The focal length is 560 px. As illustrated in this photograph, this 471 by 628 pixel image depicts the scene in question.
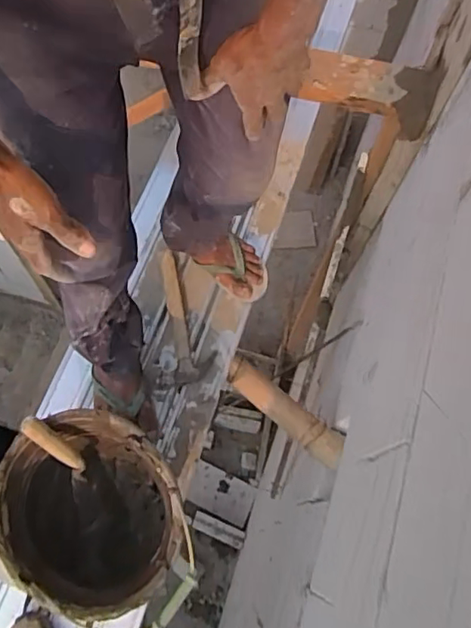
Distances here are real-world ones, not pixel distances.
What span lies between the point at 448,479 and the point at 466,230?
29.2 cm

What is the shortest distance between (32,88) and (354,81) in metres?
0.809

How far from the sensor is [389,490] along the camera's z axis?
641 mm

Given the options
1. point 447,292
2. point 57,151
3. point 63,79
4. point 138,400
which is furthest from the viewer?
point 138,400

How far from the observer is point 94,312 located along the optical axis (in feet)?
2.666

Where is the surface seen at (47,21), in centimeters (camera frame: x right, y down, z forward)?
(-17.3, -26.8, 47.1)

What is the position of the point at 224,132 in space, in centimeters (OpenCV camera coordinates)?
(-1.5, -22.5, 67.2)

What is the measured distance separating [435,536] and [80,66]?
20.62 inches

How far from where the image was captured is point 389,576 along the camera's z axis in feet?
1.877

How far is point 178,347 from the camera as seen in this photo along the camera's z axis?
3.710ft

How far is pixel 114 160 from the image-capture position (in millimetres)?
650

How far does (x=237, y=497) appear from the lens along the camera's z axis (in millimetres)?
2736

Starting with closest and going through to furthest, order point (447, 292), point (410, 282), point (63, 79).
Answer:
point (63, 79), point (447, 292), point (410, 282)

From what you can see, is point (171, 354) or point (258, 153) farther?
point (171, 354)

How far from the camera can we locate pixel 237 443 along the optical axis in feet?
9.456

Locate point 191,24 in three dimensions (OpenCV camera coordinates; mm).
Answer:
(-40, -265, 484)

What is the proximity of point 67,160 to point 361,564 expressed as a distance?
55.0 centimetres

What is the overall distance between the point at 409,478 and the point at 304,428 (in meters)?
0.540

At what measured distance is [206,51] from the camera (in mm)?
560

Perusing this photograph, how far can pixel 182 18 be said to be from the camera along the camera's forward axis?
0.476m

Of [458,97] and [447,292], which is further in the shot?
[458,97]

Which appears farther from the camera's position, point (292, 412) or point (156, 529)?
point (292, 412)

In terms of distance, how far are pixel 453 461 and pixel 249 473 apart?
7.779 ft
